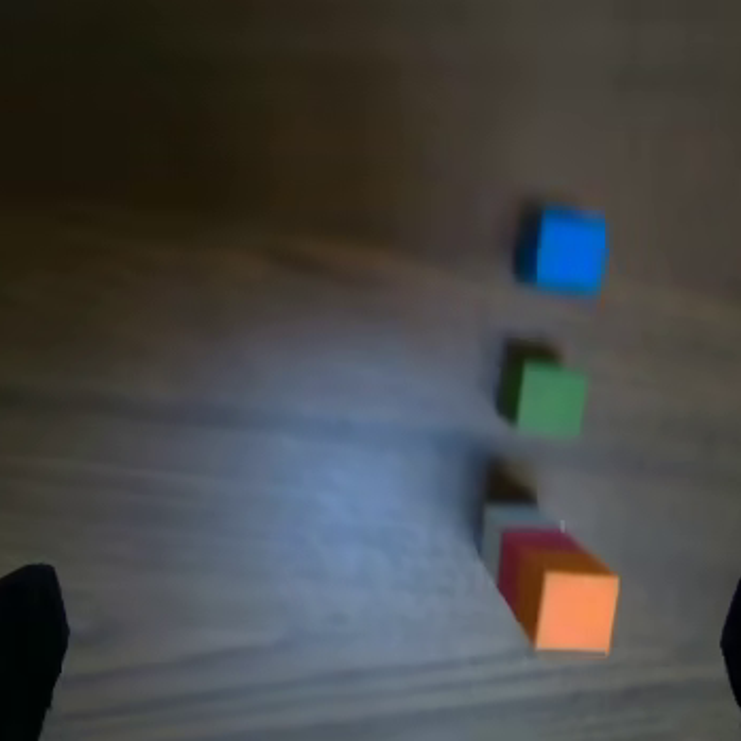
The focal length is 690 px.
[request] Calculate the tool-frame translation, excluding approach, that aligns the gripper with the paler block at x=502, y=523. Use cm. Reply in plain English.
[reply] In the gripper frame, pointing the fingers straight at the paler block at x=502, y=523 calls for a shift of 3.6 cm to the right and 10.4 cm down.
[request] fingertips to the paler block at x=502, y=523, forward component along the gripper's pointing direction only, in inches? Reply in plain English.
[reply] For the fingertips to be even with the paler block at x=502, y=523, the arm must advance 5.8 in.
